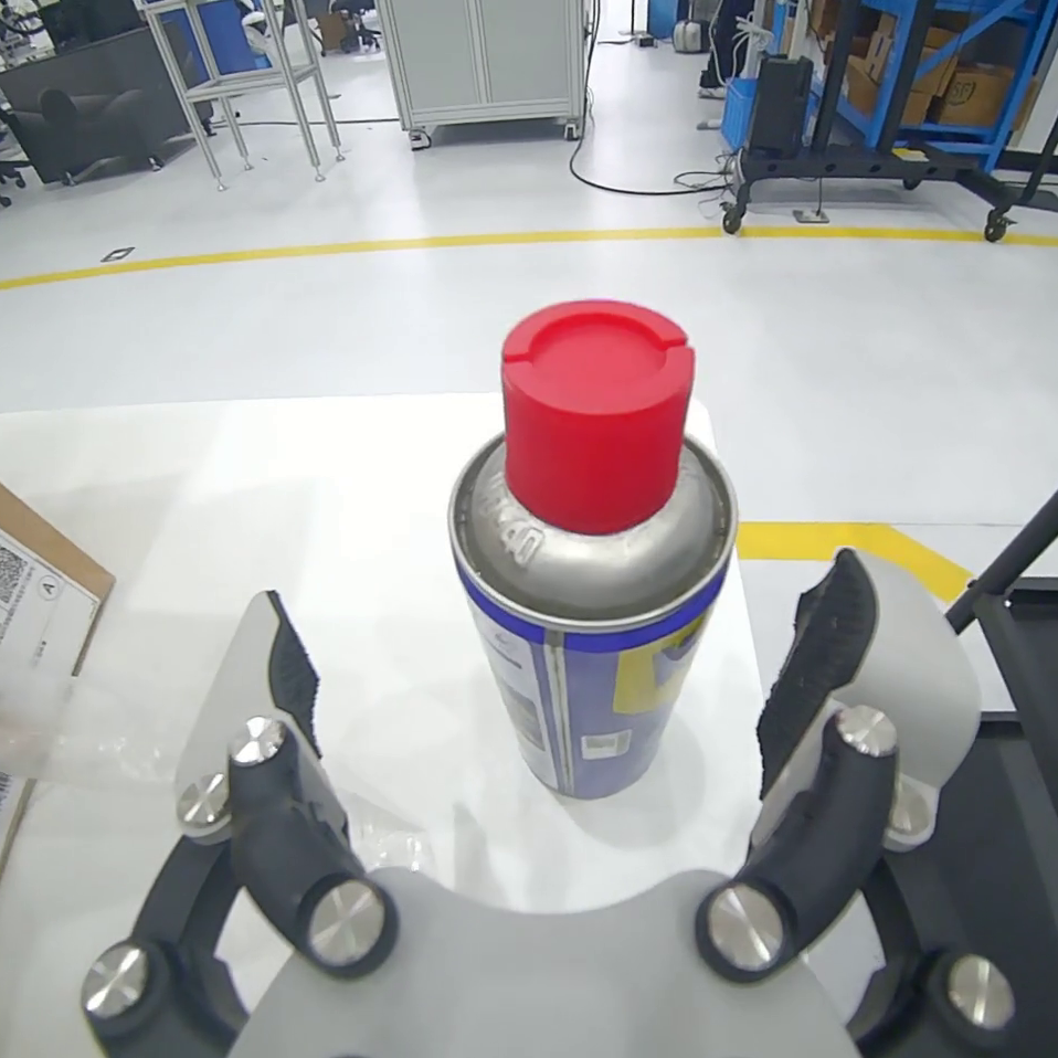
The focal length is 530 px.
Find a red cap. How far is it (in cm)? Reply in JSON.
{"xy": [592, 412], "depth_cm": 8.1}
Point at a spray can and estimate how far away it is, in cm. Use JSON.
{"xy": [592, 602], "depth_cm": 10.2}
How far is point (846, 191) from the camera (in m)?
2.028
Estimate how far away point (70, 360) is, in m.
1.744
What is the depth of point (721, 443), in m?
1.235
